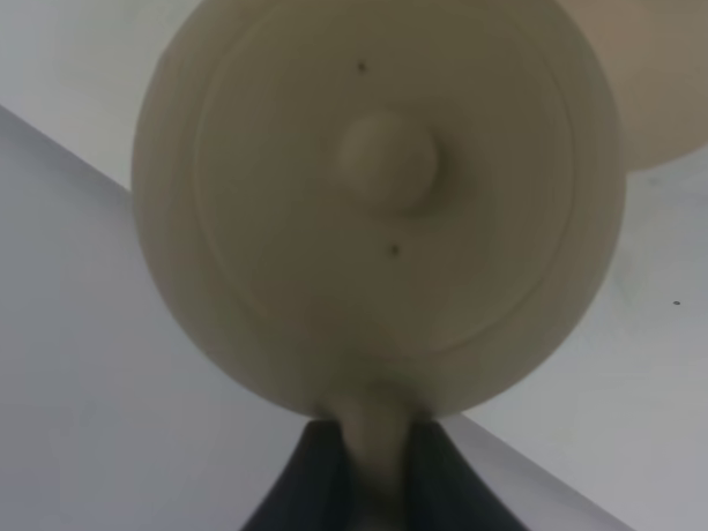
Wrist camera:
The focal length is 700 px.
Out of the spot at (119,68) and the spot at (299,455), which one is the farther away? Reply in plain English. I think the spot at (119,68).
The spot at (292,483) — depth? Roughly is fine. Reply in plain English. Its depth is about 0.10 metres.
Depth estimate for the spot at (420,434), please. Roughly is fine. Reply in plain English. I'd say 0.11 metres.
Quick sanity check: the spot at (300,495) more than 0.07 metres out from the camera? Return a boolean. true
Looking at this photo, what's the depth of the spot at (340,496)? Roughly is fine. Reply in plain English. Around 0.10 metres.
